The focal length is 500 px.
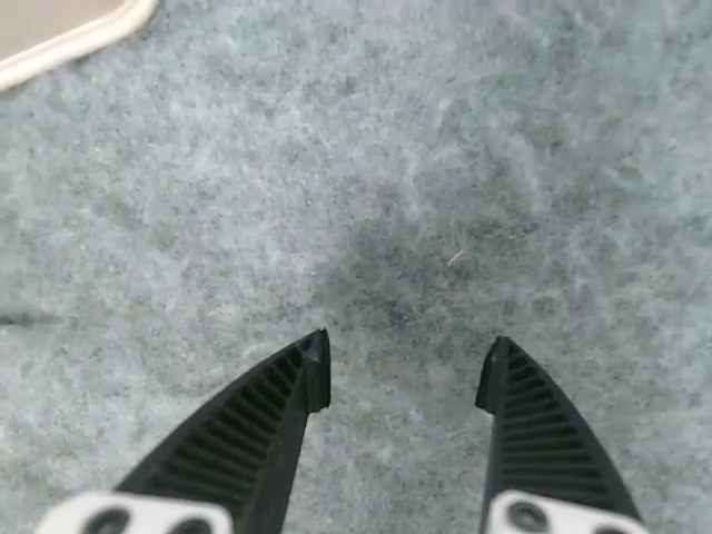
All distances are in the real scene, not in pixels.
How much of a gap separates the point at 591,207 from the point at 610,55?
0.041 metres

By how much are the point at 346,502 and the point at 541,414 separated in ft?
0.222

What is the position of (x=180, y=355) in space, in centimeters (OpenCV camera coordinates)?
(-5.3, 2.5, 14.3)

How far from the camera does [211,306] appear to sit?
0.467 feet

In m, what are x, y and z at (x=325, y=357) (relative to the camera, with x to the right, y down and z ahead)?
(-0.010, 0.021, 0.119)

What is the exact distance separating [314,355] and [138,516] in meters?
0.051

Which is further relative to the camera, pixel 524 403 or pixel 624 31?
pixel 624 31

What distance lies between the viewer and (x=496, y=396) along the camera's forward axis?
0.358 ft

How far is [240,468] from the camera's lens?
86mm

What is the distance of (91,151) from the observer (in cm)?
14.4

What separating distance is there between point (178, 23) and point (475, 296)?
0.369ft

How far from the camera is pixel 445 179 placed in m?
0.137

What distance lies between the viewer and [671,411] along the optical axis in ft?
0.443

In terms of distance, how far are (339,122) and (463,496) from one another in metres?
0.109

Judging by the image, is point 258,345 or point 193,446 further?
point 258,345

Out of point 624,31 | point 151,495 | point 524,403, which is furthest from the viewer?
point 624,31

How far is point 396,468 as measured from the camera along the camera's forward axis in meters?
0.139

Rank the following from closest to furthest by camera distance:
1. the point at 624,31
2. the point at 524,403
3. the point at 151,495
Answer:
the point at 151,495 → the point at 524,403 → the point at 624,31

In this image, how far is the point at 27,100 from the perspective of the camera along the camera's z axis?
0.144 m

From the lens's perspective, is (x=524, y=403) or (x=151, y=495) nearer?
(x=151, y=495)

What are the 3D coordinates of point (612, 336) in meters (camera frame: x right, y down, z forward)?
(0.066, 0.019, 0.135)

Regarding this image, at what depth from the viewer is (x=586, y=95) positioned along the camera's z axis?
134 millimetres

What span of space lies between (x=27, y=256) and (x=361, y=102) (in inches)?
4.16
